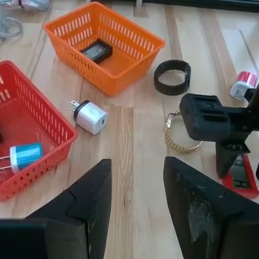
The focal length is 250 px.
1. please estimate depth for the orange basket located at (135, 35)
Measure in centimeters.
38.7cm
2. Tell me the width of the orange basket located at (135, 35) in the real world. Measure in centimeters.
15.8cm
